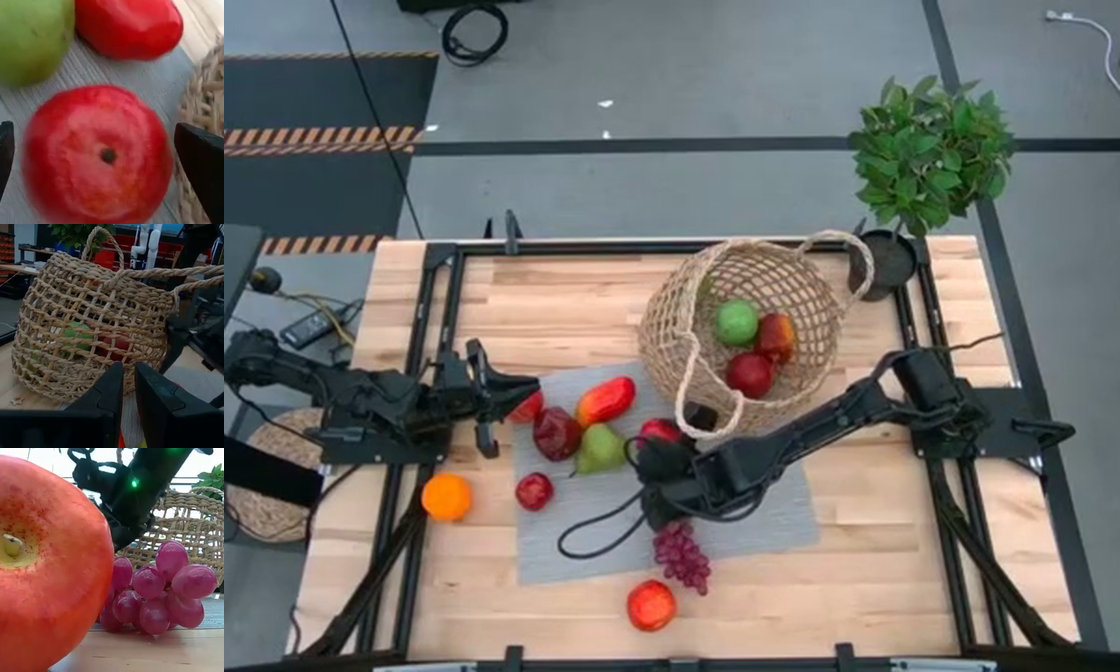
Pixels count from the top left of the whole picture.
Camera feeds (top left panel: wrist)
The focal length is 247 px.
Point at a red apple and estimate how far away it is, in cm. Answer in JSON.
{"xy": [98, 152], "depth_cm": 9.9}
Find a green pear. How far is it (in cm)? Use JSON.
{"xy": [11, 16], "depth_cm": 11.7}
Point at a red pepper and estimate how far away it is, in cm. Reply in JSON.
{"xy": [125, 7], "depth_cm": 16.8}
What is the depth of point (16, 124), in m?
0.162
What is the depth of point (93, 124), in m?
0.103
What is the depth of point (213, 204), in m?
0.084
